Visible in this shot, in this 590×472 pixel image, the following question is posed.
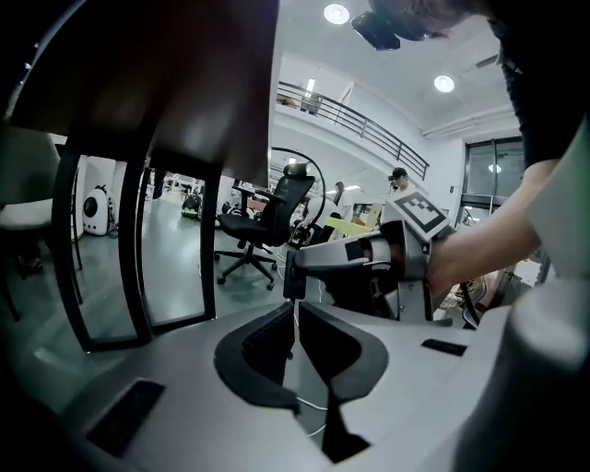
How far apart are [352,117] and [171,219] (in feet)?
14.66

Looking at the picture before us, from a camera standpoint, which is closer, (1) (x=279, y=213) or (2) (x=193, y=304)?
(2) (x=193, y=304)

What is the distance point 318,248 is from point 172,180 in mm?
7618

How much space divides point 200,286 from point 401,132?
5.64 metres

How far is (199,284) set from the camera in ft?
2.74

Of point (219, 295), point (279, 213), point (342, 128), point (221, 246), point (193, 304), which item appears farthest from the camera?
point (342, 128)

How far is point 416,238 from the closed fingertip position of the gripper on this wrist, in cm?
12.5

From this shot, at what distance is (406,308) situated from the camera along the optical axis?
106 mm

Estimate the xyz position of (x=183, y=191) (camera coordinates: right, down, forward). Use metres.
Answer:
(-5.005, -2.012, 5.208)

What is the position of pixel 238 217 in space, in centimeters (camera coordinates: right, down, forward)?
(-52.7, -17.4, 125.1)

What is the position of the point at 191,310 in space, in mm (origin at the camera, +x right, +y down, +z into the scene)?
(-573, 415, 618)

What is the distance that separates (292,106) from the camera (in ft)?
9.14

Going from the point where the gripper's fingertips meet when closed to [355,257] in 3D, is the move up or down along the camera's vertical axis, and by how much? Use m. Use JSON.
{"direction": "up", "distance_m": 0.031}

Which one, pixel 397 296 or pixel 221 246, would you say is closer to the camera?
pixel 397 296

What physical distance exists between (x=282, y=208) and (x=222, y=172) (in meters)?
0.73

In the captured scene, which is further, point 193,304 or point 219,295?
point 219,295

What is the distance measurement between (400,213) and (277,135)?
3938mm

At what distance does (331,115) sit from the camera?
9.216ft

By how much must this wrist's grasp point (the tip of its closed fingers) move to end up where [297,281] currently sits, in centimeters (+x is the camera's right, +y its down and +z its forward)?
(-0.5, 0.1, 4.9)

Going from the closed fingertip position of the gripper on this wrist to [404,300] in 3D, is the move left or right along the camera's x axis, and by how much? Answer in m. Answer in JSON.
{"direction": "right", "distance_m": 0.101}

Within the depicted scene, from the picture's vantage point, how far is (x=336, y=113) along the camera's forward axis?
2.78m

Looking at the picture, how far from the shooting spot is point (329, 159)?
3.74 metres

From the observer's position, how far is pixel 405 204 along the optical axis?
5.37 inches

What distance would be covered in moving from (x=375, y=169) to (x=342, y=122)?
4.826 feet

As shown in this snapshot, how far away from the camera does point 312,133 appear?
2.63 m

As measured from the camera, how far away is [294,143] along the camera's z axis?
3.38m

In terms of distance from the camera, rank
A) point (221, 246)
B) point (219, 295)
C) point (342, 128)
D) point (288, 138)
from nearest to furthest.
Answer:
1. point (219, 295)
2. point (221, 246)
3. point (342, 128)
4. point (288, 138)
